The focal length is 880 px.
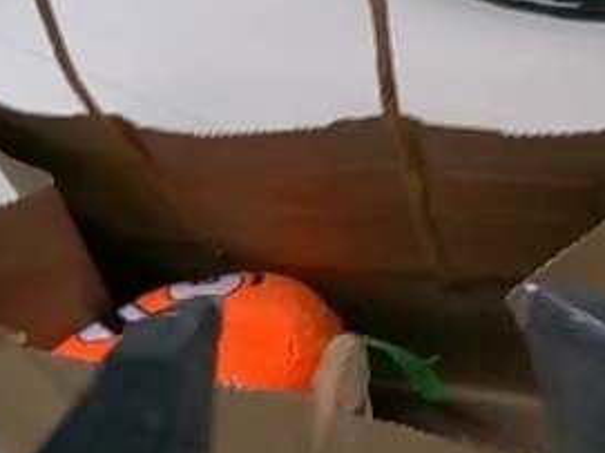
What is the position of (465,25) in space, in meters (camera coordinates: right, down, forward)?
(0.080, -0.099, 0.436)

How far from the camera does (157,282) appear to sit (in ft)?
0.987

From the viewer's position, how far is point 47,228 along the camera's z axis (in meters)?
0.258

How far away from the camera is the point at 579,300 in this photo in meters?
0.093

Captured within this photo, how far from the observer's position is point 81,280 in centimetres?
27.5

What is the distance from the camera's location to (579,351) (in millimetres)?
87

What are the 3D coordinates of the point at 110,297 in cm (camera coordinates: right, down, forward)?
(-6.4, 2.4, 29.4)

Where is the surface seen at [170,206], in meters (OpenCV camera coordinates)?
(-0.041, -0.006, 0.272)

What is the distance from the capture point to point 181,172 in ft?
0.846

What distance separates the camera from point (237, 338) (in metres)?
0.268

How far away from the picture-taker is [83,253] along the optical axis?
0.896 ft

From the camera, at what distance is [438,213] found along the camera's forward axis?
0.233 meters
